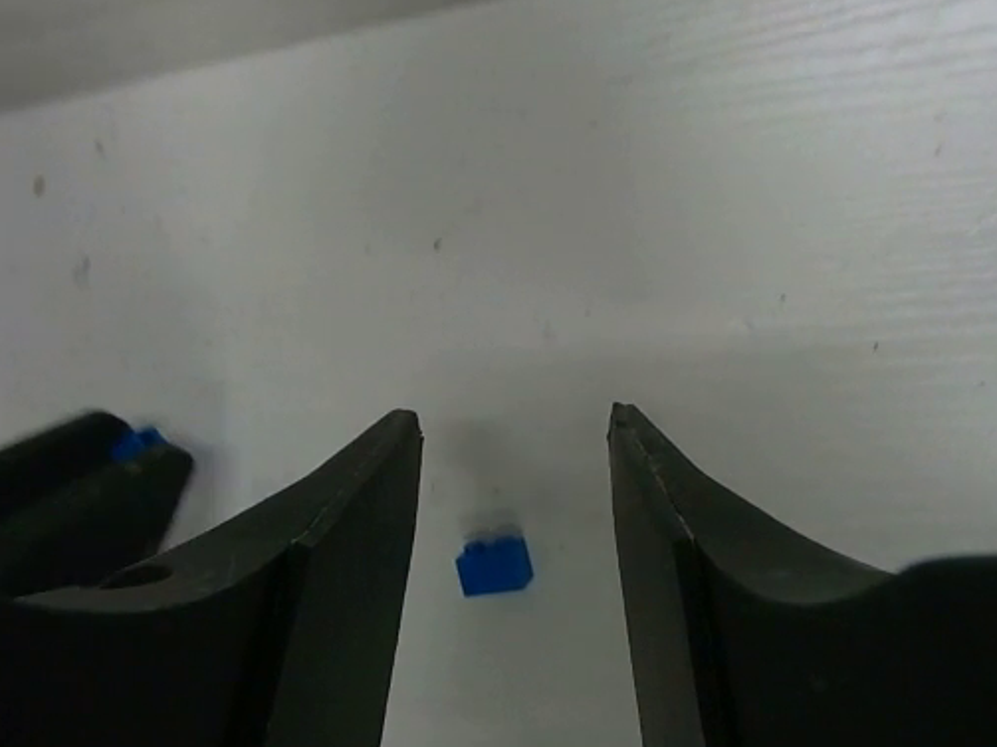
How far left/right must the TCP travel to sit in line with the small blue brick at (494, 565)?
Left by 0.6 cm
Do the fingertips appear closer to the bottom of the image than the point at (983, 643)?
No
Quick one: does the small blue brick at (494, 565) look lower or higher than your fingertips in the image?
Lower
